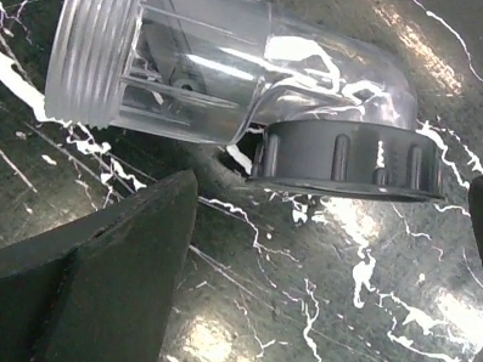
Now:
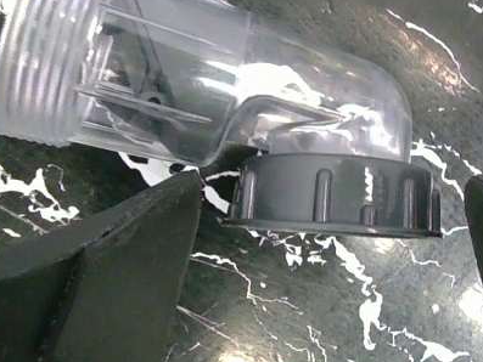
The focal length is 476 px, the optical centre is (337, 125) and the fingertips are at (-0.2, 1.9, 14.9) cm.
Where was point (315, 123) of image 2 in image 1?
[330, 105]
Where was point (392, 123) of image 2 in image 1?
[400, 104]
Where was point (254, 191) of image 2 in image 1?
[278, 151]
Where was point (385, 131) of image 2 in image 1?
[394, 110]
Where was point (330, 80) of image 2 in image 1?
[344, 66]
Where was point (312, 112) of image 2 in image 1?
[327, 97]
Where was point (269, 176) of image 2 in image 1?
[292, 138]
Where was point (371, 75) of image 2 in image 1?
[382, 64]
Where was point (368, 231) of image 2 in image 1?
[378, 192]
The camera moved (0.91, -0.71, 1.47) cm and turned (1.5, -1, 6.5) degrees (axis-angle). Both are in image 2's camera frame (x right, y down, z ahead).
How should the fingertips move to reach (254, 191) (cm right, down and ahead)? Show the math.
Same point in image 1: (278, 151)
Lens distortion: small
Corrected for the turn = (278, 151) rotated by (-1.5, 1, -6.5) degrees = (290, 169)
Disparity in x = 290 - 254 = 36 px
Pixels from centre = 290 - 337 = -47 px
Depth = (focal length × move right - pixels from centre × move ahead) / disparity = (476 × 0.91 - (-47) × 1.47) / 36 = (433.16 - (-69.09)) / 36 = 502.25 / 36 = 14.0 cm
Right of the camera = (x - centre x) × depth / focal length = (254 - 337) × 14.0 / 476 = -2.4 cm
Down from the camera = (y - centre y) × depth / focal length = (191 - 125) × 14.0 / 476 = 1.9 cm
Offset = (right, down, depth) - fingertips = (-2.4, 1.9, 14.0) - (-0.2, 1.9, 14.9) = (-2.2, 0.0, -0.9) cm
Between the fingers? maybe
